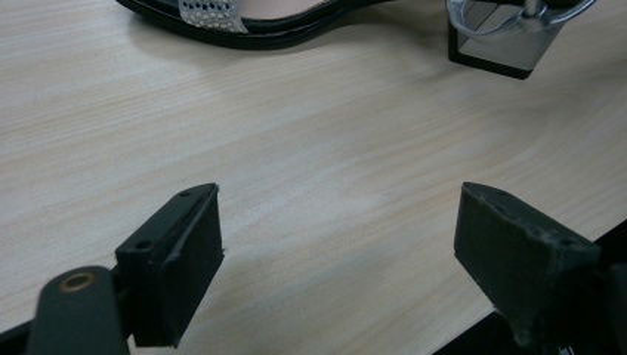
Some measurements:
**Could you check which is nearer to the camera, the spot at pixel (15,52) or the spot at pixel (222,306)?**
The spot at pixel (222,306)

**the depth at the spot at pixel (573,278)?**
60 millimeters

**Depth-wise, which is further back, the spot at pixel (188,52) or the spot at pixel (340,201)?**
The spot at pixel (188,52)

